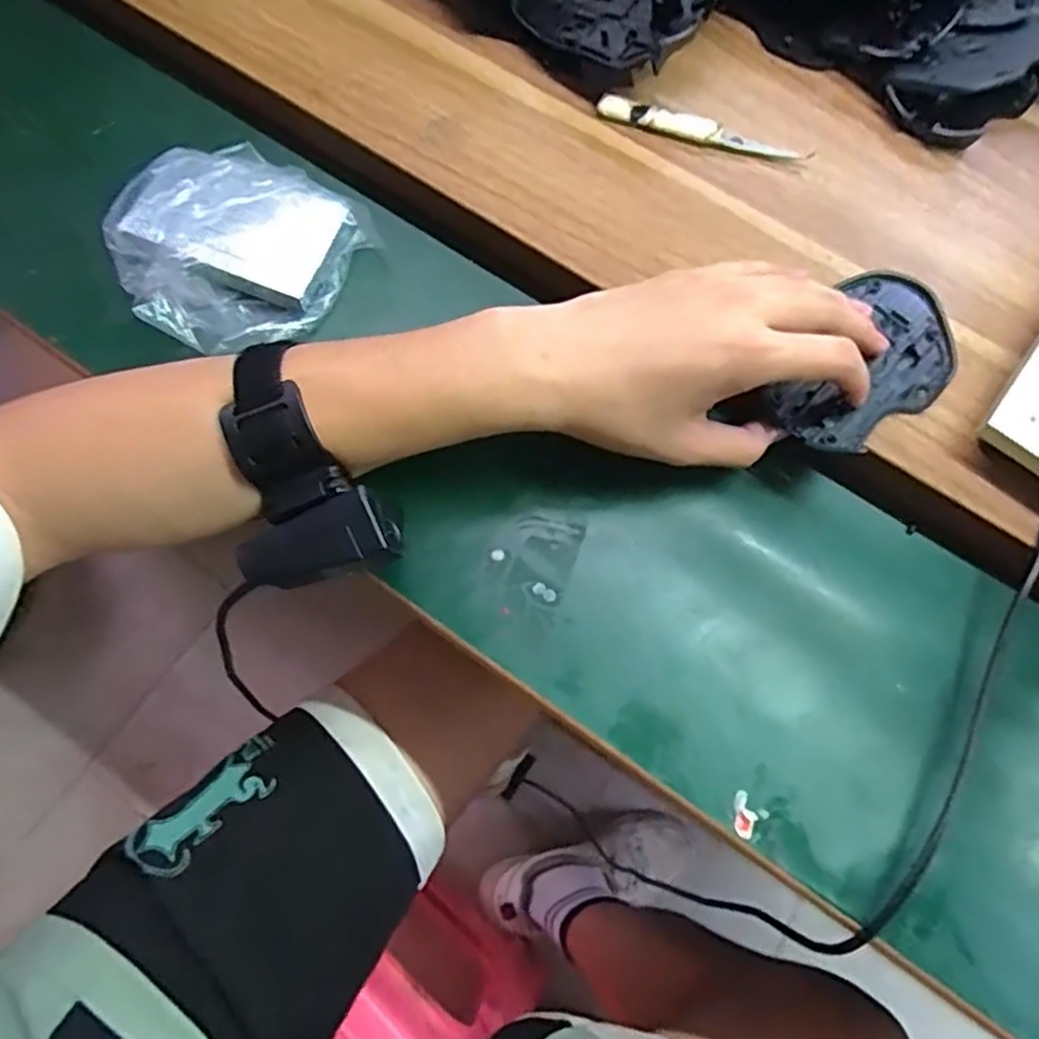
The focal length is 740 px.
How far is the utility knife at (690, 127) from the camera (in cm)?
40.7
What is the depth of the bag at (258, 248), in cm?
37.3
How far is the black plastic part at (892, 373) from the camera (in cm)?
36.5
